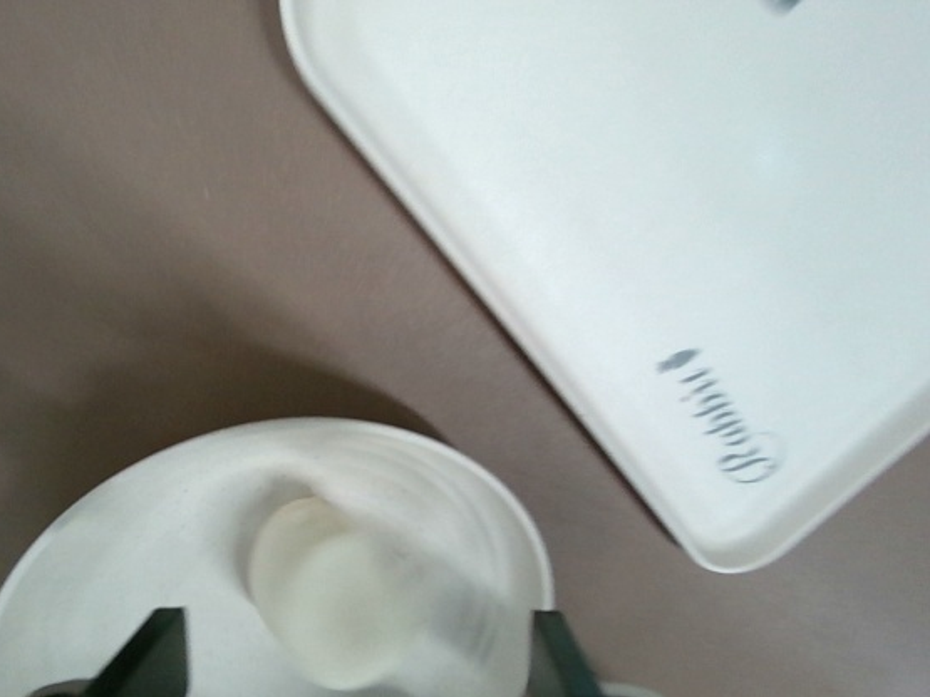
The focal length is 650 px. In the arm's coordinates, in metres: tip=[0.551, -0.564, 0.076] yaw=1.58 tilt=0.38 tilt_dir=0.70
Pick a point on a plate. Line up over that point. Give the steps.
Plate: pixel (156, 536)
Going straight down, the gripper lands at: (328, 548)
Gap right in the image ≈ -0.054 m
Gap up in the image ≈ 0.001 m
Image right, in the arm's axes = (cos(yaw), sin(yaw)) = (cos(1.58), sin(1.58)) = (-0.009, 1.000)
Image up, in the arm's axes = (-sin(yaw), cos(yaw)) = (-1.000, -0.009)
Move = gap right × image right + gap up × image up = -0.054 × (-0.009, 1.000) + 0.001 × (-1.000, -0.009) = (-0.001, -0.054) m
New position = tip + move = (0.551, -0.564) + (-0.001, -0.054) = (0.550, -0.618) m
Distance to move = √((-0.001)² + (-0.054)²) = 0.054 m
Lined up to begin with (within 0.02 m)? 0.054 ≥ 0.02, so no
